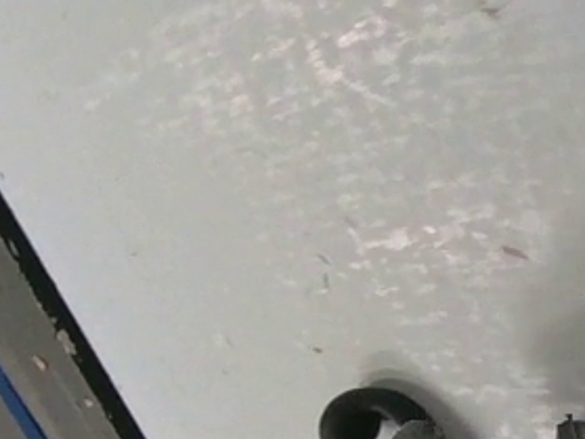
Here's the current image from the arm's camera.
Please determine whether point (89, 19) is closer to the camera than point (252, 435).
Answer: Yes.
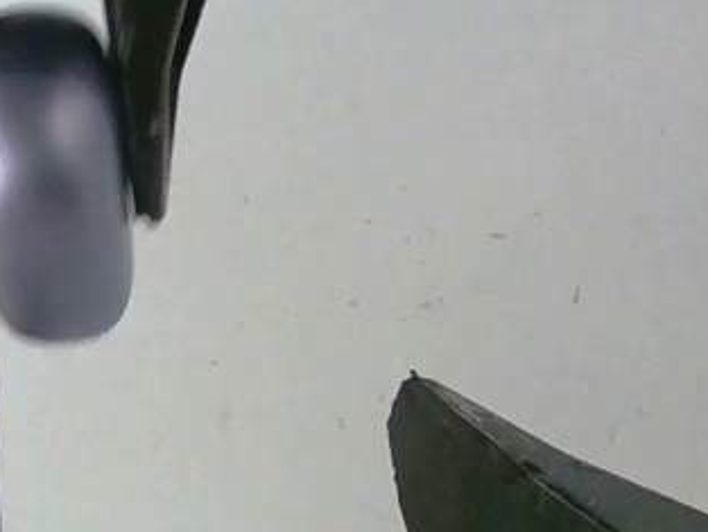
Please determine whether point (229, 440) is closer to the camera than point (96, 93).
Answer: No.
